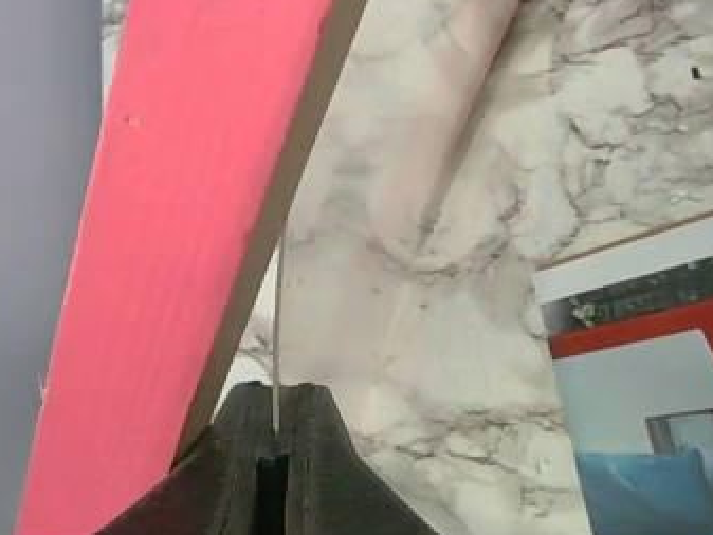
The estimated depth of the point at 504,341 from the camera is 40.3 cm.
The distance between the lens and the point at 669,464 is 33.2 cm.
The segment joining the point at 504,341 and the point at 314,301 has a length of 15.4 cm.
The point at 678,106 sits 32.9 cm from the camera.
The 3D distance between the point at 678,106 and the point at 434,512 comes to 24.2 cm.
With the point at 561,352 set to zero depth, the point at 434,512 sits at 7.5 cm.
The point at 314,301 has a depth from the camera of 52.1 cm.
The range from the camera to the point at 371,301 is 47.9 cm.
